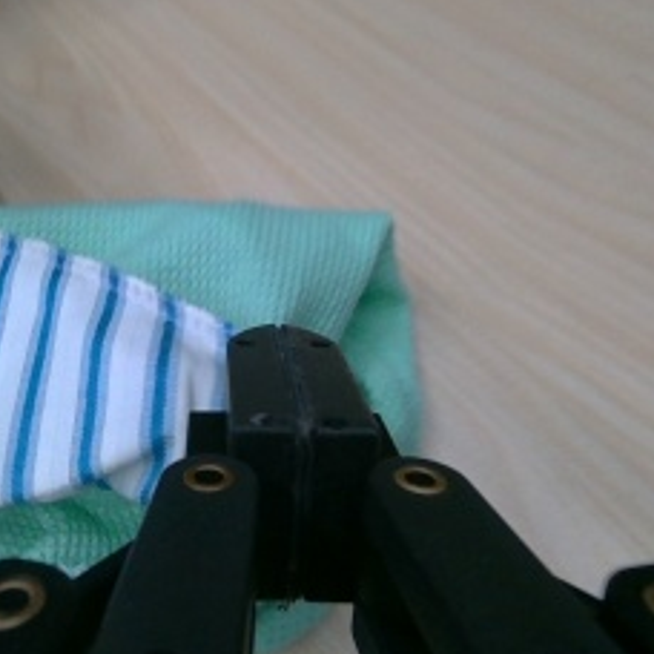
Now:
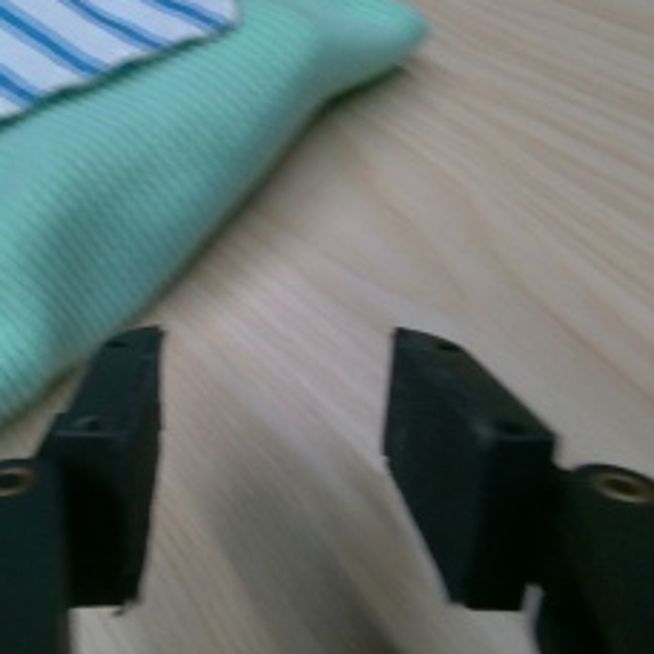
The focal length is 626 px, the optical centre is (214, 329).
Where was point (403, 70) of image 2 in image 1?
[430, 302]
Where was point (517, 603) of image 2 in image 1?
on the gripper
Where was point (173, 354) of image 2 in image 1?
hidden
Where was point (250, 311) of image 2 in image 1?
hidden
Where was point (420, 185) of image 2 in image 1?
[454, 434]
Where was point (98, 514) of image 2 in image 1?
on the gripper
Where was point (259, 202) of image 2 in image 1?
hidden
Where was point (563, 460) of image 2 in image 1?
on the gripper
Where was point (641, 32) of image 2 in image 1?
out of view
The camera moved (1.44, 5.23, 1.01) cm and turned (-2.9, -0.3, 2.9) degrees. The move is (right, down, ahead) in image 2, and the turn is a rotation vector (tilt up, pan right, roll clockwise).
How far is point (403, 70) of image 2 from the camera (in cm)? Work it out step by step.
Same point in image 1: (430, 302)
Lens distortion: small
Corrected for the turn = (430, 302) rotated by (2.9, 0.3, -2.9) degrees = (432, 259)
Shift in y = 259 − 70 = 189 px
Pixels from centre = 259 − 329 = -70 px
Depth = (focal length × move down − pixels from centre × move ahead) / shift = (626 × 5.23 − (-70) × 1.01) / 189 = (3273.98 − (-70.7)) / 189 = 3344.68 / 189 = 17.7 cm
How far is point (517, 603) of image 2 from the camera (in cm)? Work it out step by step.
Same point in image 1: it moves with the camera, so can't triangulate
Depth ≈ 7.1 cm
